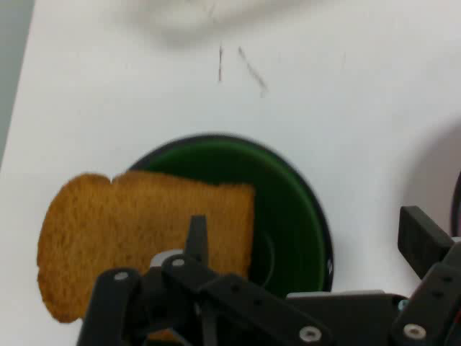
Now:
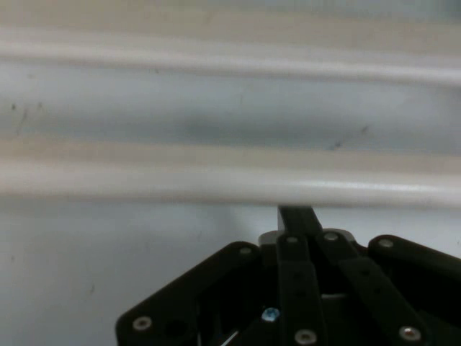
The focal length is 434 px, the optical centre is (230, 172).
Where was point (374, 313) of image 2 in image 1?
on the gripper
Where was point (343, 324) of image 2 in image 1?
on the gripper
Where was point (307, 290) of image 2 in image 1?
on the gripper
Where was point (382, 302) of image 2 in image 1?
on the gripper
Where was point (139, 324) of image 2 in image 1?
on the gripper
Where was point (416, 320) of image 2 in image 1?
on the gripper
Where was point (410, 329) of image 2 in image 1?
on the gripper
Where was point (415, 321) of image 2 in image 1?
on the gripper
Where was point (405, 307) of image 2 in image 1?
on the gripper
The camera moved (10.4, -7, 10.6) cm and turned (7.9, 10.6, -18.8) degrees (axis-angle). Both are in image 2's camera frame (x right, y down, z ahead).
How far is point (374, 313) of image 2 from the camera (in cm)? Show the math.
In image 1: it moves with the camera, so can't triangulate
Depth ≈ 10.0 cm
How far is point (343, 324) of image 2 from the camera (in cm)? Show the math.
In image 1: it moves with the camera, so can't triangulate
Depth ≈ 10.7 cm
